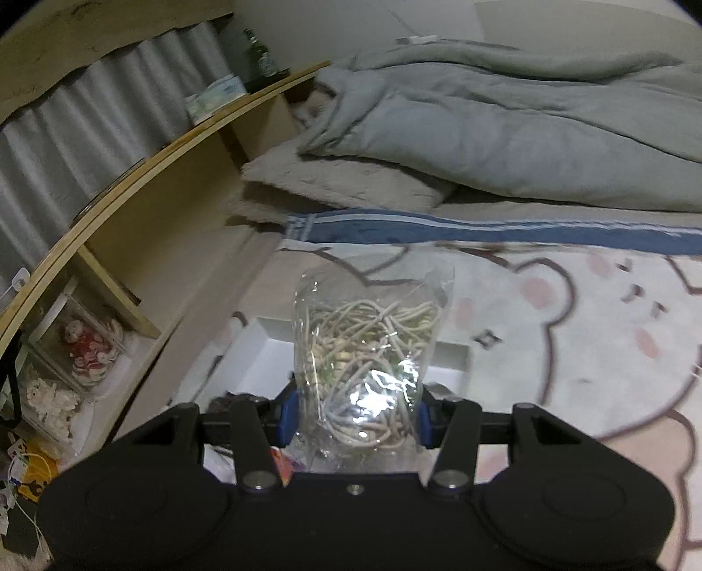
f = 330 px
<question>Does the point at x=132, y=238 or the grey duvet at x=504, y=128 sit farther from the camera?</question>
<answer>The point at x=132, y=238</answer>
<question>Taking depth into account, what's the distance between the grey duvet at x=504, y=128 and the point at x=132, y=238? I need it in mm.</question>
<answer>About 938 mm</answer>
<question>Is the beige fleece blanket at x=342, y=180 nearer the camera than the point at x=625, y=299 is? Reply YES or NO.</question>
<answer>NO</answer>
<question>Could you check if the point at x=242, y=352 is closer to the camera than 300 mm? Reply YES or NO.</question>
<answer>NO</answer>
<question>i need the depth for the point at x=226, y=509
I need it in mm.</question>
<answer>About 46 mm</answer>
<question>Depth to the point at x=379, y=161, please. I need it in mm.</question>
<answer>About 603 mm</answer>
<question>Estimate the distance from the camera to the point at x=534, y=263. I need it in mm.</question>
<answer>About 406 mm</answer>
